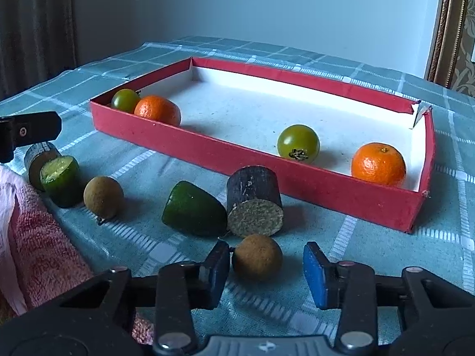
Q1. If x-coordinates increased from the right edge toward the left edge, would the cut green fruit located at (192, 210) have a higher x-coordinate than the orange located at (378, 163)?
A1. yes

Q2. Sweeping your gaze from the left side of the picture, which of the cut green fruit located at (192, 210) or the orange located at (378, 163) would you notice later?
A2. the orange

